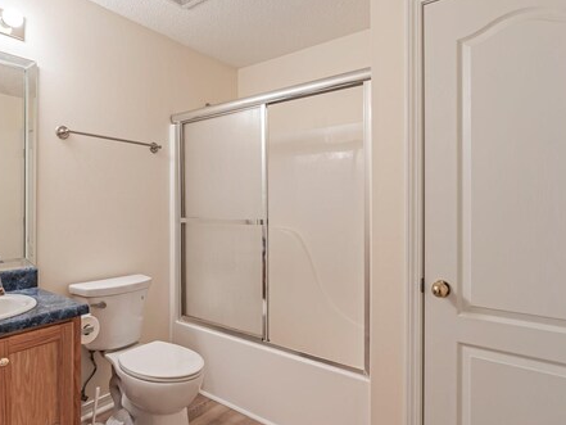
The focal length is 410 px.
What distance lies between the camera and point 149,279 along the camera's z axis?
2.36 m

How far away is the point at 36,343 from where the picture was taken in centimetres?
151

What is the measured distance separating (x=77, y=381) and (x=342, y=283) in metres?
1.47

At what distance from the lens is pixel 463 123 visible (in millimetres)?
1567

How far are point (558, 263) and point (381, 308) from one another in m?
0.64

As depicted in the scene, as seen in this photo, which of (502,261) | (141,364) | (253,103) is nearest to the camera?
(502,261)

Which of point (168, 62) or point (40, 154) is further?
point (168, 62)

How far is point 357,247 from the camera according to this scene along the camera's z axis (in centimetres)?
230

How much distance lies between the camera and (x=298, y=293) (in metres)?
2.57

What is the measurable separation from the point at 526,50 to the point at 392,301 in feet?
3.37

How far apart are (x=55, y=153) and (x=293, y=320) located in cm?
166

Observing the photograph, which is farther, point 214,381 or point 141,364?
point 214,381

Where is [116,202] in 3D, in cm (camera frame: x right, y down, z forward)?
(-101, -6, 240)

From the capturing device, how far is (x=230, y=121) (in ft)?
8.37

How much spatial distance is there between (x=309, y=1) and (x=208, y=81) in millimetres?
1055

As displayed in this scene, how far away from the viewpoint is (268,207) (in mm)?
2415

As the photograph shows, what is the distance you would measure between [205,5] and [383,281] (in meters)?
1.83

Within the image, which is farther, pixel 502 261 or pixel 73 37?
pixel 73 37

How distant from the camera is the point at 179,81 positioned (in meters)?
2.83

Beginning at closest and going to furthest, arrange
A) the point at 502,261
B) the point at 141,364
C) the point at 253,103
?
the point at 502,261
the point at 141,364
the point at 253,103

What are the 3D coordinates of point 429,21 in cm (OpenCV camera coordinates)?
(56, -74, 162)

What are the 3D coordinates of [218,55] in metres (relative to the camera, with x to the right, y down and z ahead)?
(-0.50, -1.21, 3.11)

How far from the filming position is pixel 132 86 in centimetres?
250
